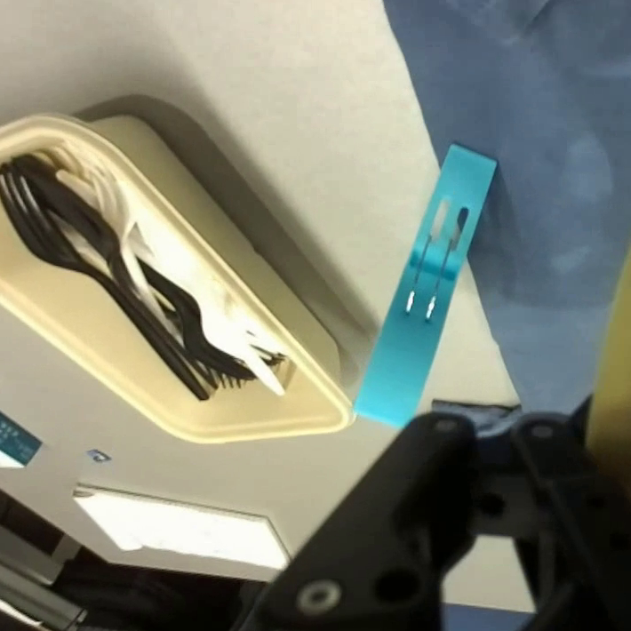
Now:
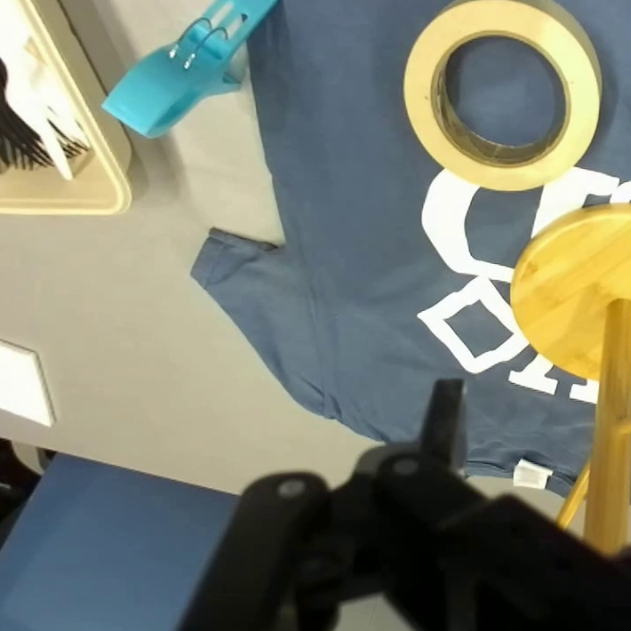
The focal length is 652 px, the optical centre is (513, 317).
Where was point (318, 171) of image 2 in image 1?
[556, 334]
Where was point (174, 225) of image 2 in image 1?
hidden
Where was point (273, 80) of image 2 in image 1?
[496, 258]
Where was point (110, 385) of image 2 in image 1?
hidden
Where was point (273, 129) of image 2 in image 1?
[497, 303]
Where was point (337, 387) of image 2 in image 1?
hidden
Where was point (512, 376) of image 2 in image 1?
out of view
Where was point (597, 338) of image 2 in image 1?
out of view
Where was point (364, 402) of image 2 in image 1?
hidden
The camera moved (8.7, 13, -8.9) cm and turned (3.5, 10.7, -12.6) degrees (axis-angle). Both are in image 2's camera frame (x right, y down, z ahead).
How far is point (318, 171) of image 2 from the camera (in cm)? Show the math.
Match in image 1: (556, 334)
Lens distortion: small
Without the rotation = (556, 334) rotated by (-3.5, -10.7, 12.6) degrees = (425, 370)
Disparity in y = 370 - 171 = 199 px
Pixels from centre = 370 - 317 = 53 px
Depth = (focal length * move down - pixels from centre * move ahead) / disparity = (652 * 13 - 53 * (-8.9)) / 199 = (8476 - (-471.7)) / 199 = 8947.7 / 199 = 45.0 cm
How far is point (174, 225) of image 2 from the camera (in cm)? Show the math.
Match in image 1: hidden, so can't triangulate
Depth by eye: about 51.4 cm
